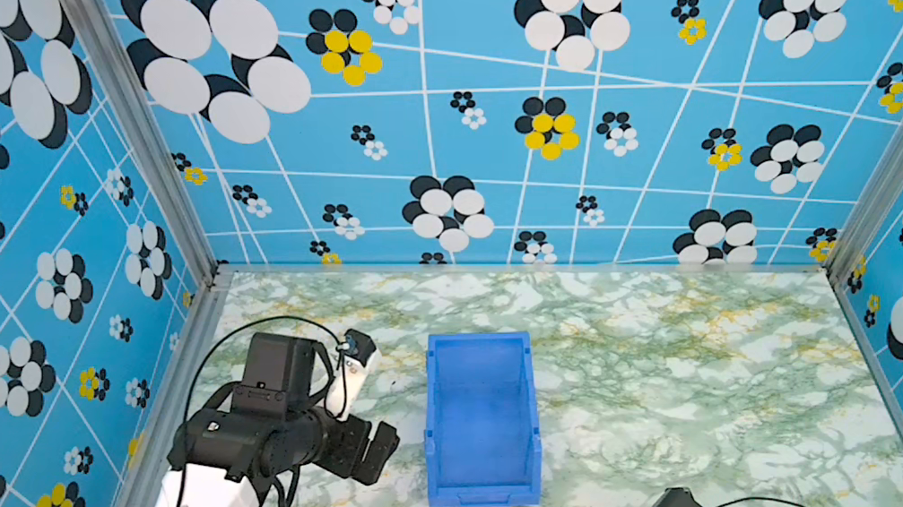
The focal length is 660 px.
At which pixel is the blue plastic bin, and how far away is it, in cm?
(481, 414), 102.7 cm
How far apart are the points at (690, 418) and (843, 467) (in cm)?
22.3
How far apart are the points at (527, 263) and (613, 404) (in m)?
0.353
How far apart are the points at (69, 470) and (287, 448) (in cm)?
50.3
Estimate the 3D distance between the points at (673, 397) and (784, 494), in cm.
20.9
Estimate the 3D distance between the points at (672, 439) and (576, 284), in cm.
34.3
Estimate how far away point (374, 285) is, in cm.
120.6
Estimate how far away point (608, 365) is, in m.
1.088
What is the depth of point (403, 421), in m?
1.024
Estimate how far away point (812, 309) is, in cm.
116.1
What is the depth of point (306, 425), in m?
0.638
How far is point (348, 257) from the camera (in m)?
1.254
